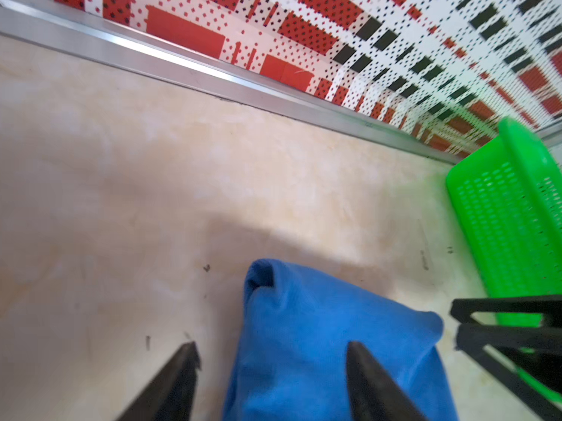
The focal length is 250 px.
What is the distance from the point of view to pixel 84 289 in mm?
122

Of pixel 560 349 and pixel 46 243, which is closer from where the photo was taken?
pixel 46 243

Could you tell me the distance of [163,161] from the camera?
0.168 m

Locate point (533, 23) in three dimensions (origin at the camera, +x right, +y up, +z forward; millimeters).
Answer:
(290, 202, 306)

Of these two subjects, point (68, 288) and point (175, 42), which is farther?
point (175, 42)

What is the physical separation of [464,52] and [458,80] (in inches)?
2.12

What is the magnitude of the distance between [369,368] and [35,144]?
0.186 meters

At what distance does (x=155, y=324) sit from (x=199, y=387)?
0.041 metres

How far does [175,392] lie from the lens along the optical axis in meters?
0.071

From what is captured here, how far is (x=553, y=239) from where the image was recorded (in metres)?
0.305

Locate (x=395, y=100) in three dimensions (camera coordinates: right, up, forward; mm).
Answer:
(176, 158, 399)

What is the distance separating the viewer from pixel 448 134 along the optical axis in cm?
49.4

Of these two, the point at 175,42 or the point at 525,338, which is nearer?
the point at 525,338

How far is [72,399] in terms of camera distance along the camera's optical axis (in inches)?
4.20

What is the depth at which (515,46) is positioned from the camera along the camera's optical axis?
1.100 feet

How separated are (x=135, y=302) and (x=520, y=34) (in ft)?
1.568

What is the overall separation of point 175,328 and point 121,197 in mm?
78

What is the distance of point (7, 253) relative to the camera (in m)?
0.110

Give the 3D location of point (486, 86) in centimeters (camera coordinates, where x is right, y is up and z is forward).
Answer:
(31.0, 17.6, 39.9)

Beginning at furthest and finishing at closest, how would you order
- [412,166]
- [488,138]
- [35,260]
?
[488,138] > [412,166] > [35,260]

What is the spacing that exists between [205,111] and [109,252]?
0.403 feet

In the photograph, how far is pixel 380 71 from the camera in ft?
1.112

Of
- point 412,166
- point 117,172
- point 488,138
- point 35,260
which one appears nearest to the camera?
point 35,260
